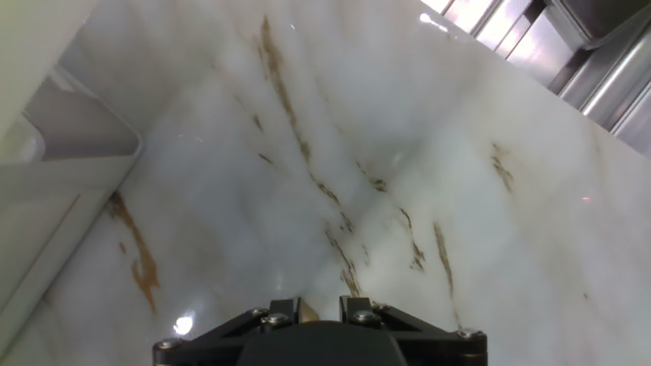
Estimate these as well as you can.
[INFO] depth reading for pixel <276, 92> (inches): 11.9
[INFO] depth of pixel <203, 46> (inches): 12.0
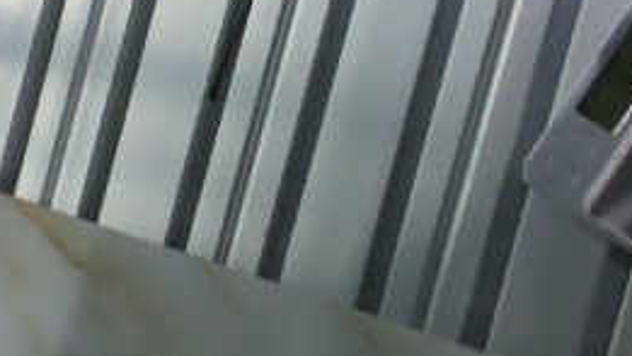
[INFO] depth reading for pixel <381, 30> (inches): 16.7
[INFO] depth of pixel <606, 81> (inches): 15.8
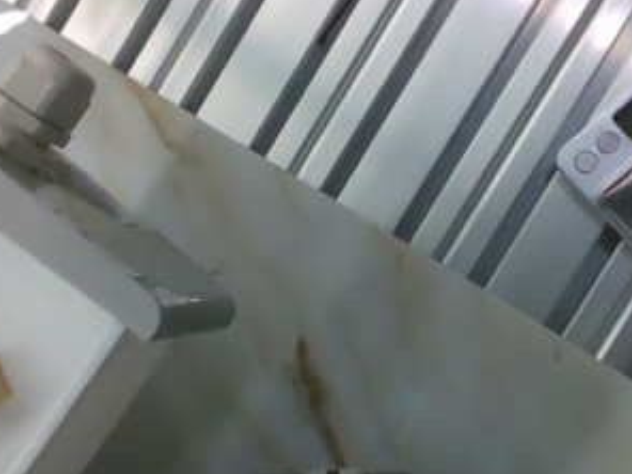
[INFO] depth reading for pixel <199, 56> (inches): 18.4
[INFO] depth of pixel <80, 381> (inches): 10.6
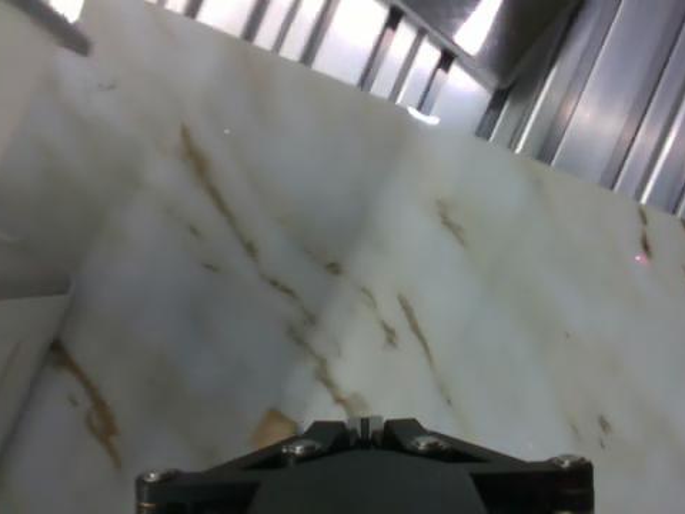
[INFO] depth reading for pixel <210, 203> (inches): 16.0
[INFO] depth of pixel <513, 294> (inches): 15.1
